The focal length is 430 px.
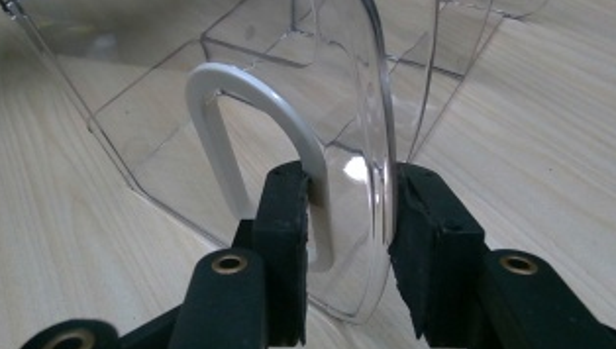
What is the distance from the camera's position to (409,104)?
0.793 ft

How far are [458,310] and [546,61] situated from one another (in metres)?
0.237

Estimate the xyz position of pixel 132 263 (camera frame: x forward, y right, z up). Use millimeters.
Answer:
(194, -79, -40)

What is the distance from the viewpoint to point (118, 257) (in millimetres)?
196

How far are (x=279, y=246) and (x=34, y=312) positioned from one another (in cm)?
16.2

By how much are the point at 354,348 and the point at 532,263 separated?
0.358 ft

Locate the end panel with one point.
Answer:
(142, 81)

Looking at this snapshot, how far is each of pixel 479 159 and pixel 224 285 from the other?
181 mm

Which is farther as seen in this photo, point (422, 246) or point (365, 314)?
point (365, 314)

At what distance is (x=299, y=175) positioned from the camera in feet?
0.317

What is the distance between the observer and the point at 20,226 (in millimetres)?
210

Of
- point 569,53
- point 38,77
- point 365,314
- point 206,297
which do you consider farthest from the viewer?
point 38,77

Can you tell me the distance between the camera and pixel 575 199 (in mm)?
197

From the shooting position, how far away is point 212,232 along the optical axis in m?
0.203

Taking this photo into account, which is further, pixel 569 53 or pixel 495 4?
pixel 495 4

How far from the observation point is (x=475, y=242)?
0.071 m

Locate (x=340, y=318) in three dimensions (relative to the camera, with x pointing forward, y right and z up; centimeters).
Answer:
(17.0, 1.3, -5.7)

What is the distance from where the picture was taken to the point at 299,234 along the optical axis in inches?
2.96
